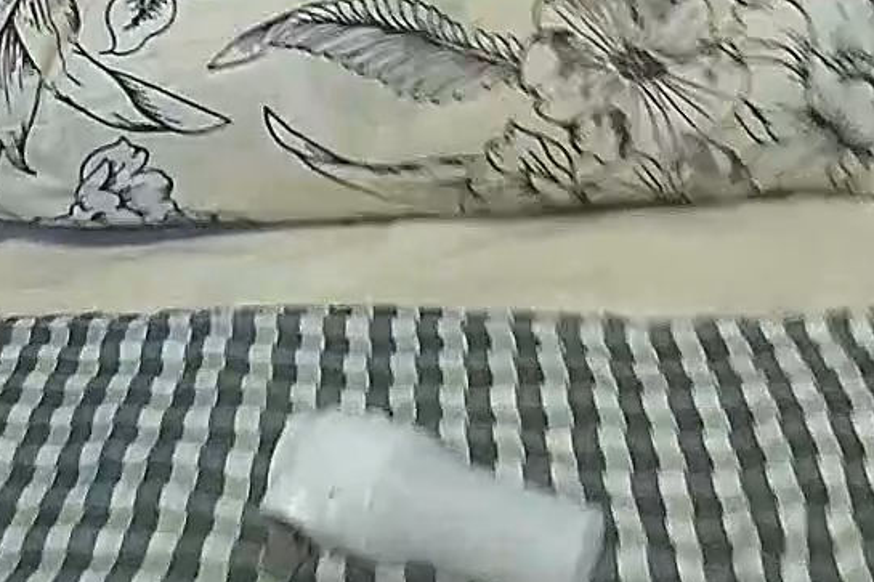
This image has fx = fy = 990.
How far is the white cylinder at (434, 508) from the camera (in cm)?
29.9
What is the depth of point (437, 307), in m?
0.41
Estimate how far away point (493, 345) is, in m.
0.38
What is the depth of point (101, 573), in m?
0.31
